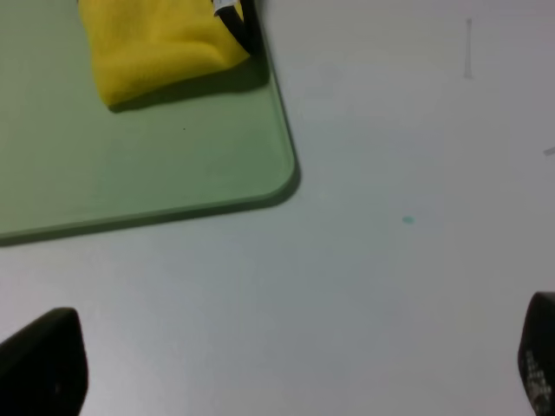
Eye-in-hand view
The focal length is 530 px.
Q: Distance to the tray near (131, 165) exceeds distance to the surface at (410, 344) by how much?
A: around 6.0cm
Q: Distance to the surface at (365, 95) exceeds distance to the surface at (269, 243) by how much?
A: around 6.3cm
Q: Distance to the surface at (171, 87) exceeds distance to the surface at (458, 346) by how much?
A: around 9.9cm
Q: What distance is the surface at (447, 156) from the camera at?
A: around 39.1cm
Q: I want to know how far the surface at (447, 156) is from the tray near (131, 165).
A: around 23.2cm
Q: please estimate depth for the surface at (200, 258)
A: around 35.3cm
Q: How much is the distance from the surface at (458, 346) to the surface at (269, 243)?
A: around 13.6cm
